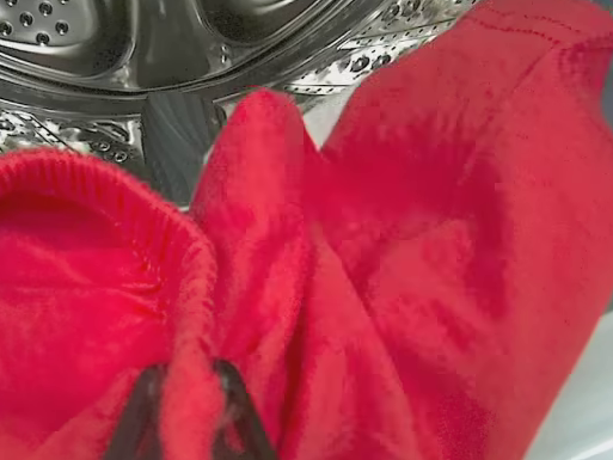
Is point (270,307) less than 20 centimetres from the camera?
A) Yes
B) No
A
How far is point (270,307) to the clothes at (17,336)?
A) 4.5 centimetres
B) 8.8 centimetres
A
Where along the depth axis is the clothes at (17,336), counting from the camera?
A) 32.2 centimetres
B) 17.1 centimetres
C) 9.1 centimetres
C
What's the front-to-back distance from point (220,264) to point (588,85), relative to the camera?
2.9 centimetres
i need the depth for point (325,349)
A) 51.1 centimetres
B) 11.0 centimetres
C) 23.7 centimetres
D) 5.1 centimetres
B
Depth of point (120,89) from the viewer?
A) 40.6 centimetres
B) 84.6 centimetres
A
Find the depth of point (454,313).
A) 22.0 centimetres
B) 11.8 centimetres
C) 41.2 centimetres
B
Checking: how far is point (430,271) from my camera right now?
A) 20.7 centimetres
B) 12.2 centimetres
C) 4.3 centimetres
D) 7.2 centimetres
B
